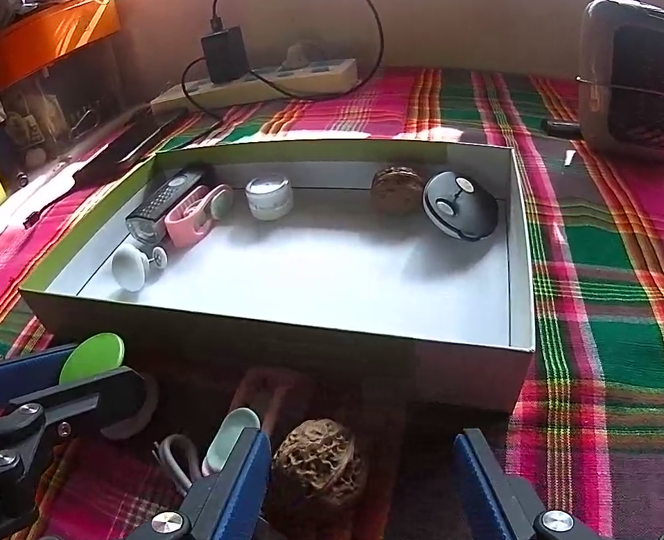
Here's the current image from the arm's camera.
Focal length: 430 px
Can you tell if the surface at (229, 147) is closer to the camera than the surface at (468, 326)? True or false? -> False
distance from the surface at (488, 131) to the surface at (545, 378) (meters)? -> That's roughly 0.24 m.
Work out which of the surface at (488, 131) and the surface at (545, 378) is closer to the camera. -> The surface at (545, 378), by the look of it.
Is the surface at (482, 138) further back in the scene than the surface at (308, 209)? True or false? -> True
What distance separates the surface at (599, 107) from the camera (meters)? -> About 0.26 m.
